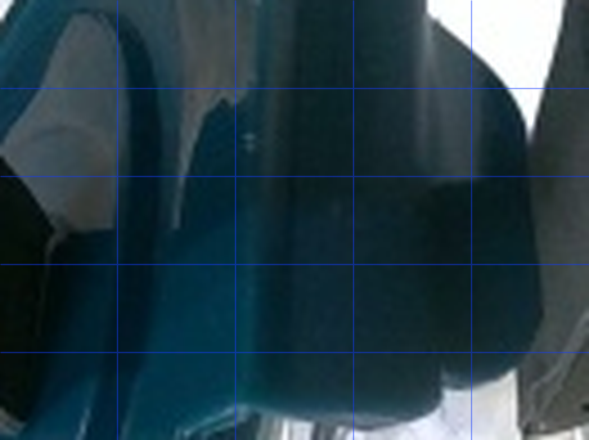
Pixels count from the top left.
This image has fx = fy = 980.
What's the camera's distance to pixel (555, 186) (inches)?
About 3.7 inches
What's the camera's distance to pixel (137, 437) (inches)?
About 3.7 inches
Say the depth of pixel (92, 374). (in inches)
About 3.9 inches
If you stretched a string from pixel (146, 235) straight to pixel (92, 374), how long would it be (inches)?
About 0.6 inches
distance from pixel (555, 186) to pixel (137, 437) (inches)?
About 1.9 inches
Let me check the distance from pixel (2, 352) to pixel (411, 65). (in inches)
About 2.1 inches
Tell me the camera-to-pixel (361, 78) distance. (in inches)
About 3.9 inches
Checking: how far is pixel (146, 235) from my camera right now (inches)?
About 4.1 inches
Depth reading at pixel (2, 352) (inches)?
About 4.2 inches
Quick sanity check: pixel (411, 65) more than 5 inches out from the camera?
Nope
